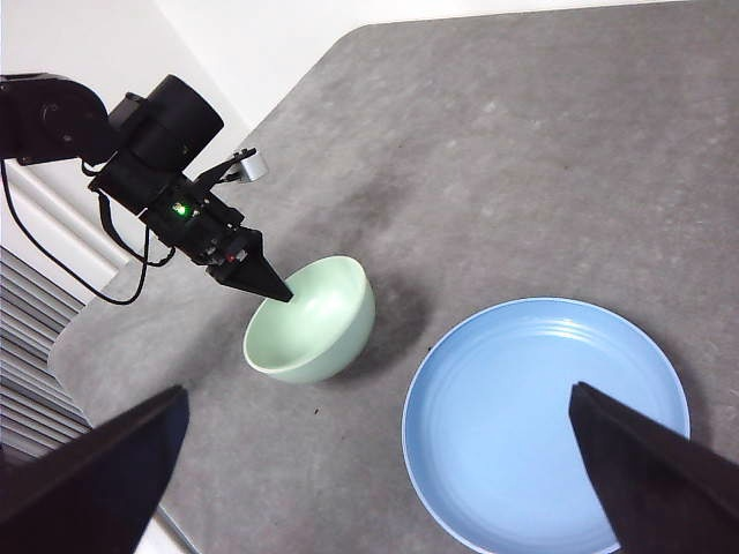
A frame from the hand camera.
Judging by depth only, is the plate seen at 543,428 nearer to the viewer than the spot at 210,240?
Yes.
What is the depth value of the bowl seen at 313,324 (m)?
0.533 meters.
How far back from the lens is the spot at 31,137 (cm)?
38.0 centimeters.
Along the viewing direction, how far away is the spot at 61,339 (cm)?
75.2 centimeters.
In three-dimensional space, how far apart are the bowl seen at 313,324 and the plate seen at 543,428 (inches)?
9.7 inches.
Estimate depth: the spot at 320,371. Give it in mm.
447 millimeters.
